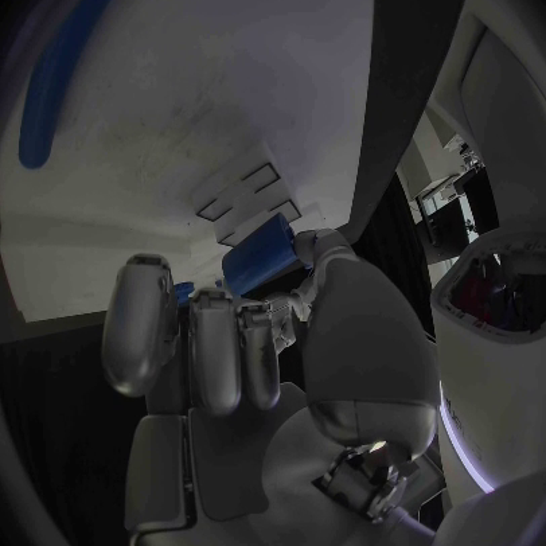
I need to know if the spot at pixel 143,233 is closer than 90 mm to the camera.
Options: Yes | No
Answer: No
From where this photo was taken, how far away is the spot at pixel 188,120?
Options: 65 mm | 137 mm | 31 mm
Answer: 65 mm
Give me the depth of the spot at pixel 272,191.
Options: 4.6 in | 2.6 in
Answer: 4.6 in
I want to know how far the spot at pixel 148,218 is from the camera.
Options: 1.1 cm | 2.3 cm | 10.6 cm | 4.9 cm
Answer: 10.6 cm
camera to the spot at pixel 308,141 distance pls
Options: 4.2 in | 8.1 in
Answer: 4.2 in
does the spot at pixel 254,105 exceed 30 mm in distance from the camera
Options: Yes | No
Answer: Yes
